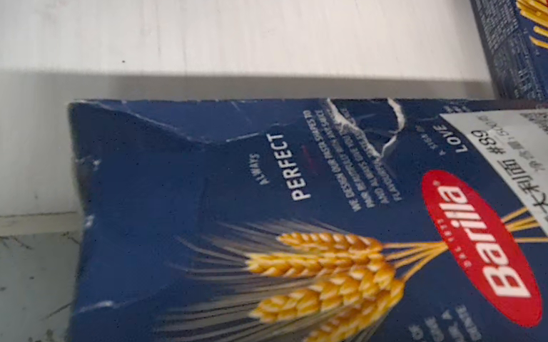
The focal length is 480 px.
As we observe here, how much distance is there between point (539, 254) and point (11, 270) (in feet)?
0.693

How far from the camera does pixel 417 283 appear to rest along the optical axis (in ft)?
0.359

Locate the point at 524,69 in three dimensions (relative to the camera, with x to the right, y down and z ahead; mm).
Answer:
(135, -52, 237)

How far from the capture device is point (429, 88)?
250 millimetres

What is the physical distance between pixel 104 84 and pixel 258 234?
0.115m

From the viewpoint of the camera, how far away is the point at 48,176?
0.184 metres

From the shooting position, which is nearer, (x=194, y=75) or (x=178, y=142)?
(x=178, y=142)

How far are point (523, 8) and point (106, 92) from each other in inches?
8.51

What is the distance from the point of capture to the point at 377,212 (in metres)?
0.126

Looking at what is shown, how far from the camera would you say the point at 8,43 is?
201 millimetres

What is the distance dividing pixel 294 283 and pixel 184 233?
2.7 cm

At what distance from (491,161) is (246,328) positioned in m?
0.094

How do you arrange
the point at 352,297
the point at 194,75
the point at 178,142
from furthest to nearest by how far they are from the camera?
the point at 194,75 > the point at 178,142 > the point at 352,297

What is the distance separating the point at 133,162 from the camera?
130mm

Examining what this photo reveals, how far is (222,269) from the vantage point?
108 millimetres

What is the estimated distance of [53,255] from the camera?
237 millimetres

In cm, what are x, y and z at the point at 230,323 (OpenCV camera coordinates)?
(-0.7, 2.8, 9.9)

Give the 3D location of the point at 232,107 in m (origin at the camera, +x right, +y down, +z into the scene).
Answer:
(-0.011, -0.018, 0.153)

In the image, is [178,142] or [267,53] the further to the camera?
[267,53]

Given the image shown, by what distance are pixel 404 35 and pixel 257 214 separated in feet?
0.585

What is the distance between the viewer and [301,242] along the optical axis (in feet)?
0.382

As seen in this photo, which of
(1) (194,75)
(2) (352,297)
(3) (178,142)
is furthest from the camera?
(1) (194,75)
